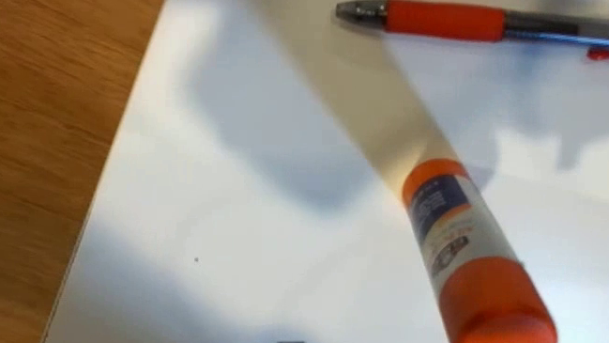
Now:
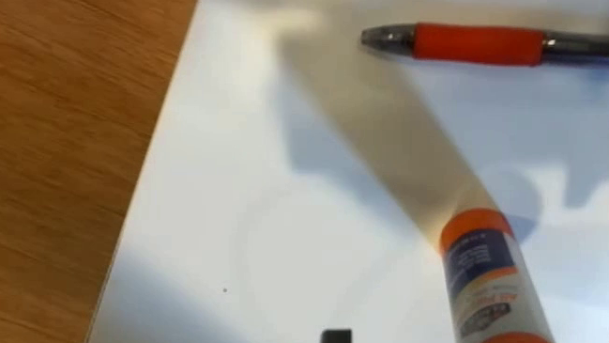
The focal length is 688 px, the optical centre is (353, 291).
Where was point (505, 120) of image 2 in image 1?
[468, 93]
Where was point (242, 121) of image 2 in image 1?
[218, 90]
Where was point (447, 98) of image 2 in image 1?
[415, 67]
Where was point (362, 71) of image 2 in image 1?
[337, 42]
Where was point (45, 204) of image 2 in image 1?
out of view
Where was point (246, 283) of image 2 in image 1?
[218, 252]
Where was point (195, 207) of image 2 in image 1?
[169, 176]
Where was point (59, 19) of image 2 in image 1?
out of view
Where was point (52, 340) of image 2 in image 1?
out of view
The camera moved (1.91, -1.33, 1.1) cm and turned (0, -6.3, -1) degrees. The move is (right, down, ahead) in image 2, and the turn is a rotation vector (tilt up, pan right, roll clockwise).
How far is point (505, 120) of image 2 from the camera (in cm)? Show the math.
Match in image 1: (468, 93)
Lens distortion: small
Corrected for the turn = (468, 93) rotated by (0, 6.3, 1) degrees = (551, 91)
Parallax in x = 551 - 505 = 46 px
Pixels from centre = 551 - 353 = 198 px
Depth = (focal length · move right - pixels from centre · move ahead) / parallax = (688 · 1.91 - 198 · 1.1) / 46 = (1314.08 - 217.8) / 46 = 1096.28 / 46 = 23.8 cm
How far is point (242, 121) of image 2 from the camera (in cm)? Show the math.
Match in image 1: (218, 90)
Lens distortion: small
Corrected for the turn = (218, 90) rotated by (0, 6.3, 1) degrees = (299, 91)
Parallax in x = 299 - 242 = 57 px
Pixels from centre = 299 - 353 = -54 px
Depth = (focal length · move right - pixels from centre · move ahead) / parallax = (688 · 1.91 - (-54) · 1.1) / 57 = (1314.08 - (-59.4)) / 57 = 1373.48 / 57 = 24.1 cm
